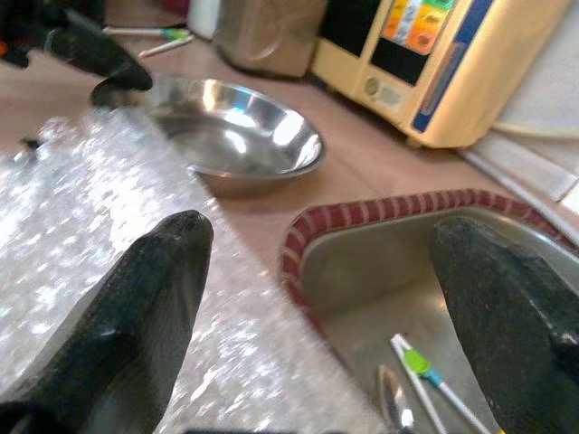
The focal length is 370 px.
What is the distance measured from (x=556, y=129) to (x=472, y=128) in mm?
110

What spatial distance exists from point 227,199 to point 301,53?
308 mm

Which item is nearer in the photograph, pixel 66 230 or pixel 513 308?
pixel 513 308

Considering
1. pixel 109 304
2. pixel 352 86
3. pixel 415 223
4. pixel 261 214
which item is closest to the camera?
pixel 109 304

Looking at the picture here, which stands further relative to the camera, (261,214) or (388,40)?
(388,40)

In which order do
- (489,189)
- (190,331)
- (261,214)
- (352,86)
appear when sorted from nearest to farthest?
(190,331), (261,214), (489,189), (352,86)

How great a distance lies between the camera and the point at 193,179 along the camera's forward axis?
0.173m

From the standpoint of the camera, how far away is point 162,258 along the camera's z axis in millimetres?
69

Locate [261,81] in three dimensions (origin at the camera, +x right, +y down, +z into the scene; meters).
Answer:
(-0.033, -0.163, 0.454)

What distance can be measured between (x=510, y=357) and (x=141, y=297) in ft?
0.225

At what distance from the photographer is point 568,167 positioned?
41.4cm

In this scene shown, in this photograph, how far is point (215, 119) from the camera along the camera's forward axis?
1.040ft

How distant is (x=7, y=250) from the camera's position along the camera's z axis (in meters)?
0.123

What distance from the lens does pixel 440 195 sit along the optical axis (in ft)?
1.116

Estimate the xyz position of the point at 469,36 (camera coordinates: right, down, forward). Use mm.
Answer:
(166, -159, 327)

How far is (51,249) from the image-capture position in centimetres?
12.7

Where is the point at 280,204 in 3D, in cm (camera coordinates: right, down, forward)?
(-0.5, -0.5, 24.7)

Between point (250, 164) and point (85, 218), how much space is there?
15.3 centimetres

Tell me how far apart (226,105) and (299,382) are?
0.264 metres

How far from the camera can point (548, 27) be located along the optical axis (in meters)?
0.368

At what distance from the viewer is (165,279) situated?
0.066 m

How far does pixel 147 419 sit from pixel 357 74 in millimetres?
426
